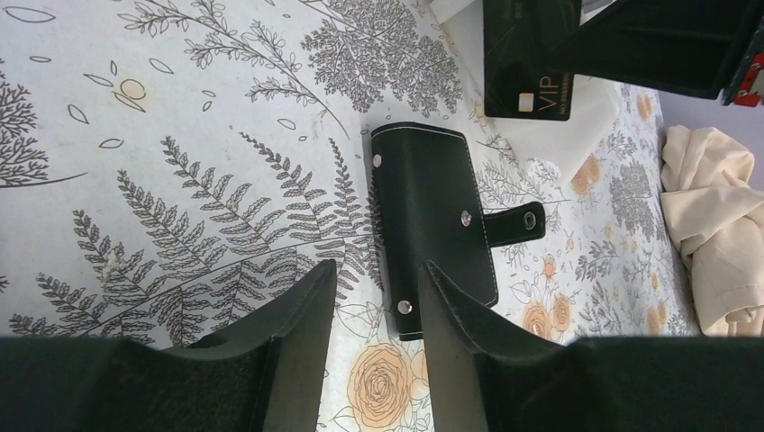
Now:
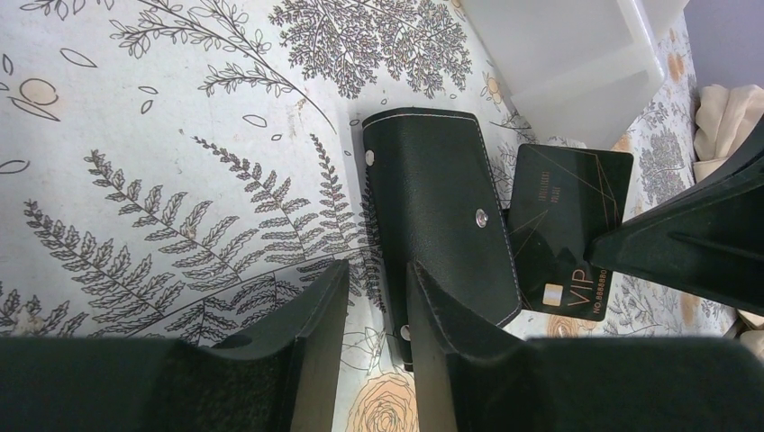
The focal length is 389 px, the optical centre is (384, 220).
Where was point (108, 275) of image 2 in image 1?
[172, 233]
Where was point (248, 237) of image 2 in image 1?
[277, 215]
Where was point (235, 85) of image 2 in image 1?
[273, 95]
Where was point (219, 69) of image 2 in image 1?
[261, 81]
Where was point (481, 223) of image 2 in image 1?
[465, 222]
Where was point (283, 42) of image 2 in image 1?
[311, 64]
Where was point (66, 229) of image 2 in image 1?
[144, 194]
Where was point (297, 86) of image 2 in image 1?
[320, 99]
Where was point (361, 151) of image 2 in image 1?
[369, 155]
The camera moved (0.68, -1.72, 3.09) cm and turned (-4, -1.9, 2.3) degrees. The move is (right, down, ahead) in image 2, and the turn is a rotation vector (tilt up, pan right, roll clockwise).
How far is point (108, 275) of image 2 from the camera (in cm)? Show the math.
In image 1: (172, 233)
Lens distortion: small
Without the rotation = (172, 233) rotated by (4, 1.9, -2.3) degrees = (189, 214)
Shift in x = 189 - 108 = 81 px
Pixels from centre = 189 - 384 = -195 px
Depth = (focal length * move right - pixels from centre * move ahead) / shift = (389 * 0.68 - (-195) * 3.09) / 81 = (264.52 - (-602.55)) / 81 = 867.07 / 81 = 10.7 cm
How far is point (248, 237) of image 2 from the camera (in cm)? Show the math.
In image 1: (277, 215)
Lens distortion: small
Without the rotation = (277, 215) rotated by (4, 1.9, -2.3) degrees = (290, 192)
Shift in y = 192 - 237 = -45 px
Pixels from centre = 192 - 220 = -28 px
Depth = (focal length * move down - pixels from centre * move ahead) / shift = (389 * (-1.72) - (-28) * 3.09) / (-45) = (-669.08 - (-86.52)) / (-45) = -582.56 / (-45) = 12.9 cm
